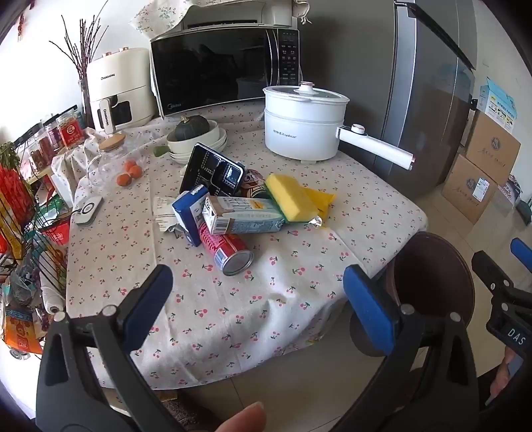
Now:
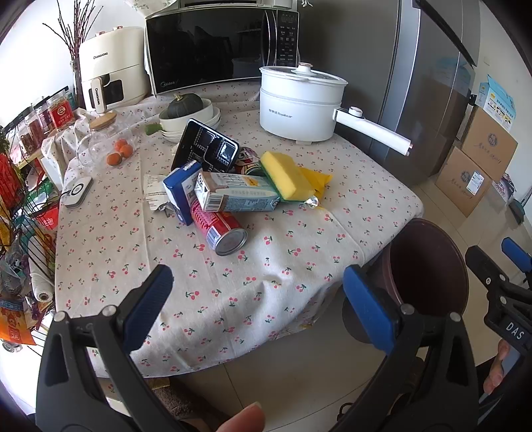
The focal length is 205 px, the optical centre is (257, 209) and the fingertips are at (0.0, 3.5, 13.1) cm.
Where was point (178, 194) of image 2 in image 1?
[186, 217]
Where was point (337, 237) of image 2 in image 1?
[340, 256]
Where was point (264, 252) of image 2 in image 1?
[270, 272]
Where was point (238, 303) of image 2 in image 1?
[245, 320]
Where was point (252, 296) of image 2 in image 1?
[257, 313]
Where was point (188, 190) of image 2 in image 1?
[196, 214]
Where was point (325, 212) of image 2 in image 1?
[329, 232]
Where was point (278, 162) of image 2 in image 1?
[282, 184]
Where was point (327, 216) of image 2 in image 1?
[331, 235]
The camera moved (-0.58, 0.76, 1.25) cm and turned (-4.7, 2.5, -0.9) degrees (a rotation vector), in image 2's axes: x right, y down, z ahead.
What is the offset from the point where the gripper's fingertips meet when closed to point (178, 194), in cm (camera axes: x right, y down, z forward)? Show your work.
Match in image 1: (186, 217)
Lens distortion: small
Without the rotation = (186, 217) rotated by (4.7, -2.5, 0.9) degrees = (176, 199)
Disparity in y = 199 - 194 = 5 px, too small to triangulate
Depth: about 26.8 cm
Right of the camera: about -10.9 cm
Down from the camera: about -2.0 cm
Offset = (right, down, depth) - fingertips = (-10.9, -2.0, 26.8) - (0.0, 3.5, 13.1) = (-10.9, -5.5, 13.7) cm
Between the fingers? no
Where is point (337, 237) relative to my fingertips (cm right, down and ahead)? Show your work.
Match in image 1: (340, 256)
Lens distortion: small
Without the rotation = (340, 256) rotated by (4.7, -2.5, 0.9) degrees = (328, 239)
Disparity in x = 328 - 337 = -9 px, too small to triangulate
Depth: about 28.9 cm
Right of the camera: about 12.0 cm
Down from the camera: about 4.3 cm
Offset = (right, down, depth) - fingertips = (12.0, 4.3, 28.9) - (0.0, 3.5, 13.1) = (12.0, 0.8, 15.8) cm
Between the fingers? no
